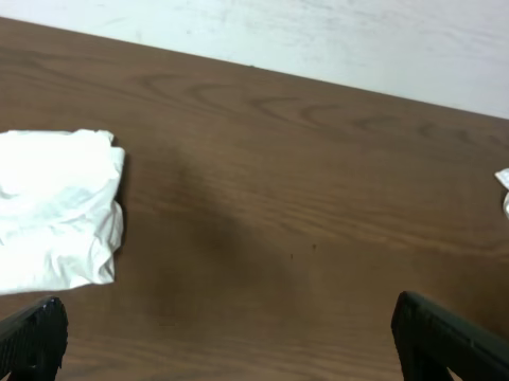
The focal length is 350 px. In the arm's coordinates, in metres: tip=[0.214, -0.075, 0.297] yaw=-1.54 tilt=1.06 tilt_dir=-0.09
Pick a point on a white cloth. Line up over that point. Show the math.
White cloth: pixel (35, 241)
Where the gripper would land: below the image
Offset right in the image ≈ -0.137 m
Offset up in the image ≈ 0.125 m
Image right, in the arm's axes = (cos(yaw), sin(yaw)) = (cos(-1.54), sin(-1.54)) = (0.031, -1.000)
Image up, in the arm's axes = (-sin(yaw), cos(yaw)) = (1.000, 0.031)
Move = offset right · image right + offset up · image up = -0.137 · (0.031, -1.000) + 0.125 · (1.000, 0.031) = (0.121, 0.141) m
Goal = tip + move = (0.214, -0.075) + (0.121, 0.141) = (0.335, 0.066) m
Distance to move = √(0.121² + 0.141²) = 0.186 m
Lined up to begin with (within 0.02 m)? 0.186 ≥ 0.02, so no
